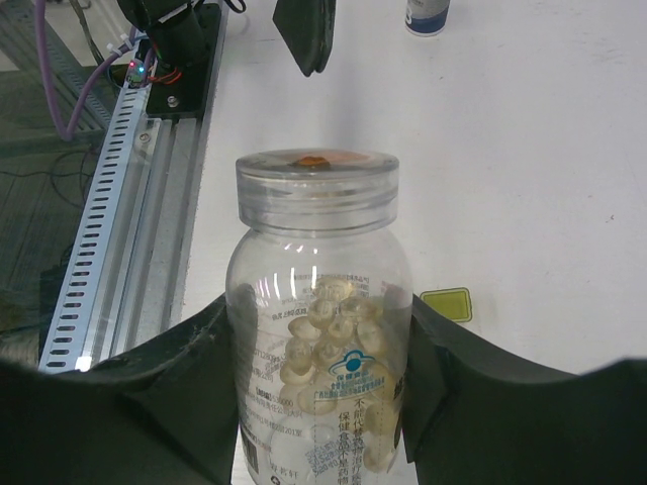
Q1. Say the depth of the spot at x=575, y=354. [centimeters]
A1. 32.3 centimeters

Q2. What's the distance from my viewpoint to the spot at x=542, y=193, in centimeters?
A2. 38.8 centimeters

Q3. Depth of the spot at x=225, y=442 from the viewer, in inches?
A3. 4.2 inches

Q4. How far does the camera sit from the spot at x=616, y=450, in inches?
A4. 1.5 inches

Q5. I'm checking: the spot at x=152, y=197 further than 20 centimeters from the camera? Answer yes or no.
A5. yes

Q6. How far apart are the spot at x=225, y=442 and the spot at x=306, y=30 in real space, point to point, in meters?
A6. 0.160 meters

